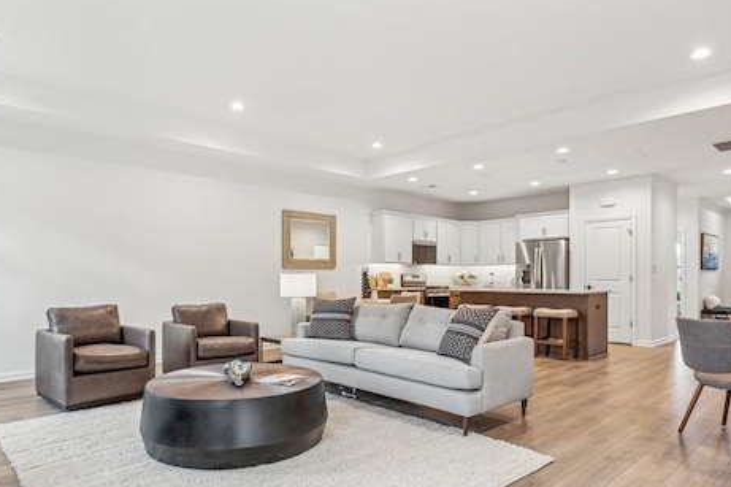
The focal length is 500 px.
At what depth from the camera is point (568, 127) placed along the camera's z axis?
5815 mm

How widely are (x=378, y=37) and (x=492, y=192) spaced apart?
20.4 feet

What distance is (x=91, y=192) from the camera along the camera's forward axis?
563 cm

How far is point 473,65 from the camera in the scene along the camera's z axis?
181 inches

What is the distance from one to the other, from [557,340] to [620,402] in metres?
2.51

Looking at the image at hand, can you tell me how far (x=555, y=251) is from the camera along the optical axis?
9111 millimetres

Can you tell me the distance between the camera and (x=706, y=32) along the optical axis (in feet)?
13.3

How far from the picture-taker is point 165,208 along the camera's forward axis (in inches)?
247

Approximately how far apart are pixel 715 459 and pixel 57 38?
5.47 metres

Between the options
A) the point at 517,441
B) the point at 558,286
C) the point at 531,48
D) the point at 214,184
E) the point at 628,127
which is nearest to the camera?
the point at 517,441

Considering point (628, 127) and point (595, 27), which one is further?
point (628, 127)

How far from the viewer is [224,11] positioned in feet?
11.7

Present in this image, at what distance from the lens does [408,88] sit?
16.7 feet

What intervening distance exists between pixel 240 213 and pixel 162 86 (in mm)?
2418

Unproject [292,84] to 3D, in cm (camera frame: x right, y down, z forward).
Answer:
(-72, -153, 495)

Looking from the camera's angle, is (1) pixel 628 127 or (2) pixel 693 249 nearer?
(1) pixel 628 127

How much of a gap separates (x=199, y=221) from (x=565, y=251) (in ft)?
20.4

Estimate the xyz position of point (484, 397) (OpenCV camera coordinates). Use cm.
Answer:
(83, 108, 349)

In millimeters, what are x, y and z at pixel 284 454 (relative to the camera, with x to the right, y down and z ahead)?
(-485, 1261, 2876)

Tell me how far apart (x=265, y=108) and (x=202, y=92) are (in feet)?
2.45

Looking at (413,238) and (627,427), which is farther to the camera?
(413,238)

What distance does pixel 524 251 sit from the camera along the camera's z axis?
379 inches

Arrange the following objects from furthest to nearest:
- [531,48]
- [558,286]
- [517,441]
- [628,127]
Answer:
[558,286] → [628,127] → [531,48] → [517,441]
